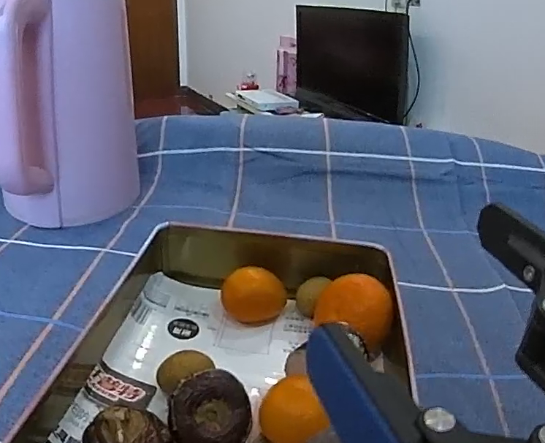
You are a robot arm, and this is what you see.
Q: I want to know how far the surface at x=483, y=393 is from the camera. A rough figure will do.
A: 9 inches.
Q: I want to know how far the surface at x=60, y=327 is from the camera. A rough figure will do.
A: 9 inches.
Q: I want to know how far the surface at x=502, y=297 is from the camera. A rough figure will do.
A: 12 inches.
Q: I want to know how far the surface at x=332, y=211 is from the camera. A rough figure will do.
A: 16 inches.
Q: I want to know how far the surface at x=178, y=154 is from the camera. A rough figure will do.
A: 18 inches.
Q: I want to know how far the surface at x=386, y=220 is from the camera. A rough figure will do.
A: 16 inches.
